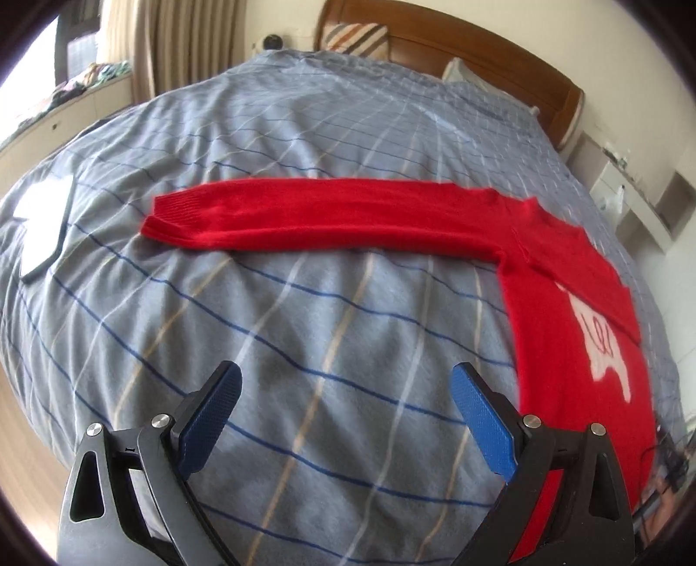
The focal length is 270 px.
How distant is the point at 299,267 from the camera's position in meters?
0.185

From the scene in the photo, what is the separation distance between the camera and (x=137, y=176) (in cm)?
20.8

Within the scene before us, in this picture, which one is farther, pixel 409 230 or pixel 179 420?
pixel 409 230

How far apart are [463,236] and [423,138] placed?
0.307 meters

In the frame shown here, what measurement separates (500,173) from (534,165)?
0.364 meters

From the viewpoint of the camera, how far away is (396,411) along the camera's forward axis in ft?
0.442

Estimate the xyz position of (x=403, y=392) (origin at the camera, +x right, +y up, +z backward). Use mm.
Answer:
(33, -58, -141)

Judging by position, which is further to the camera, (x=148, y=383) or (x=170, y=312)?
(x=170, y=312)

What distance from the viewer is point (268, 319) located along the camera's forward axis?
15.6 centimetres

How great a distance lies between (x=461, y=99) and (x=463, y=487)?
135.5cm

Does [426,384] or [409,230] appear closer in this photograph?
[426,384]

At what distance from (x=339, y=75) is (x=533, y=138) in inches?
36.51

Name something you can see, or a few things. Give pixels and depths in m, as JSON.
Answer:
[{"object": "ribbed cuff", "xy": [174, 216], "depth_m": 0.188}, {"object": "red sweater", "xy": [566, 348], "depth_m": 0.176}]

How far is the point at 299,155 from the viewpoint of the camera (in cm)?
28.1

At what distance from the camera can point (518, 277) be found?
22.2 cm

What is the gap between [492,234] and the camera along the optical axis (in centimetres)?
25.4

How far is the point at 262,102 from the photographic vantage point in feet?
1.244

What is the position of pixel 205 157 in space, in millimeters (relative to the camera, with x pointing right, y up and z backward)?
(-161, 152, -254)
